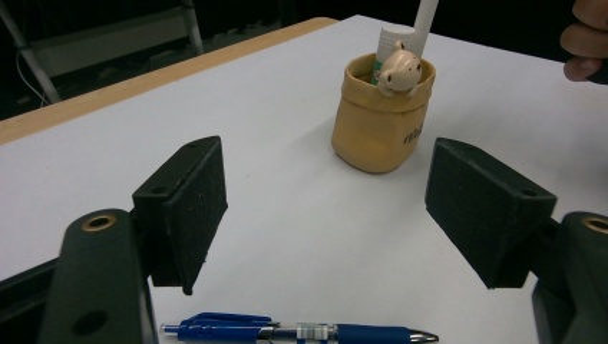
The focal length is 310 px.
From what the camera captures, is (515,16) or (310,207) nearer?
(310,207)

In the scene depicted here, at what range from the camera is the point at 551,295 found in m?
0.070

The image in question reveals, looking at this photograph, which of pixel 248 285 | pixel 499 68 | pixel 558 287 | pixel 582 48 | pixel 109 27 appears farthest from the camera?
pixel 109 27

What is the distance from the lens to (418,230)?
22.7cm

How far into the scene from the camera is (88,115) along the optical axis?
1.129 ft

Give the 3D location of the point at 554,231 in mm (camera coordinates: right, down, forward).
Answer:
(62, 15, 75)

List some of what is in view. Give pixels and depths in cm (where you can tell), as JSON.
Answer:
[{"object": "blue pen", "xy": [301, 331]}, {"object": "cup", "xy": [376, 129], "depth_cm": 24.4}]

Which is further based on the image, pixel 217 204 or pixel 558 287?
pixel 217 204

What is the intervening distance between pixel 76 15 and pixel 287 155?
1.909 m

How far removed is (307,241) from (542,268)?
0.518ft

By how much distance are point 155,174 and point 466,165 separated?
87 millimetres

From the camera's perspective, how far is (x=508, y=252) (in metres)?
0.079

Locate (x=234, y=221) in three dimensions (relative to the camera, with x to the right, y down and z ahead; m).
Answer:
(-0.051, 0.038, 0.233)

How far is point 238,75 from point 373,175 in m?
0.247

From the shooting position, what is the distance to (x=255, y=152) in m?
0.296

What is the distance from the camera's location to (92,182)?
0.264m

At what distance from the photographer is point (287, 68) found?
0.435 metres

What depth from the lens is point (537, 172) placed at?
27.2 centimetres
